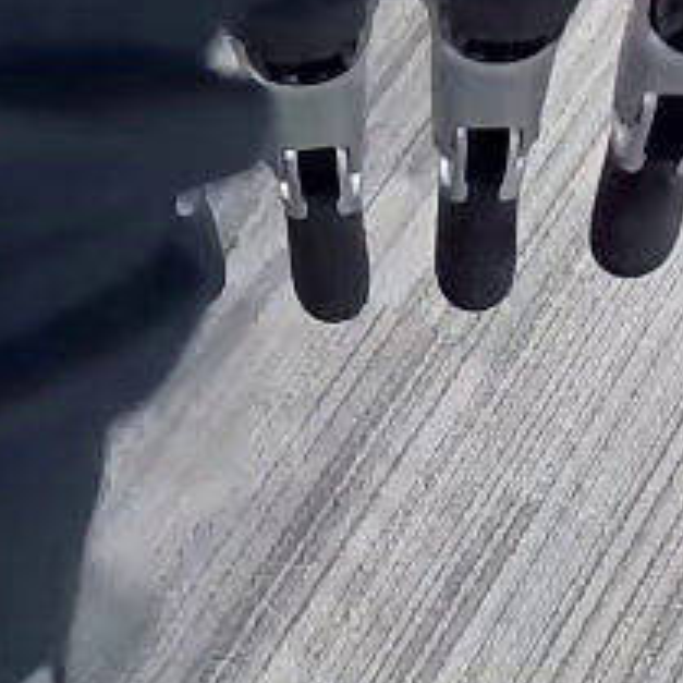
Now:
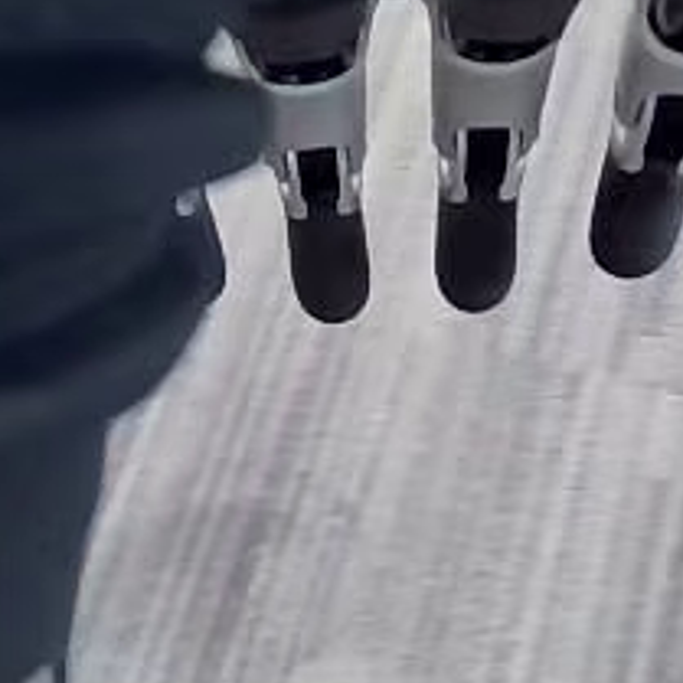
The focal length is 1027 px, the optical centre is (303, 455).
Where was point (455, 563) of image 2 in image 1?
out of view
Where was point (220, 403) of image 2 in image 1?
[616, 558]
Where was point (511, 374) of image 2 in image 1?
out of view
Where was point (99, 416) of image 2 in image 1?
on the gripper
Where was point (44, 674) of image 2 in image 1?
on the gripper
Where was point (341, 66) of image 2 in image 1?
on the gripper
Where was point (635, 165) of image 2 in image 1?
on the gripper
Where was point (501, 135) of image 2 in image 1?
on the gripper
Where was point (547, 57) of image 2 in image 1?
on the gripper
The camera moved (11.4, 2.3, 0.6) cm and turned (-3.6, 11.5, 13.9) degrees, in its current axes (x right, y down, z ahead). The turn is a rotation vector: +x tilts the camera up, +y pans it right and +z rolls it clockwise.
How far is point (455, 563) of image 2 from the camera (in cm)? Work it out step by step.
Same point in image 1: out of view, so can't triangulate
Depth by eye ≈ 57.6 cm
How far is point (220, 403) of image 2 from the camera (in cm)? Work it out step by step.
Same point in image 1: (616, 558)
Lens distortion: small
Without the rotation = (616, 558) rotated by (3.6, -11.5, -13.9) degrees = (409, 440)
Parallax in x = 409 − 220 = 189 px
Pixels from centre = 409 − 303 = 106 px
Depth = (focal length × move right − pixels from centre × move ahead) / parallax = (1027 × 11.4 − 106 × 0.6) / 189 = (11707.8 − 63.6) / 189 = 11644.2 / 189 = 61.6 cm
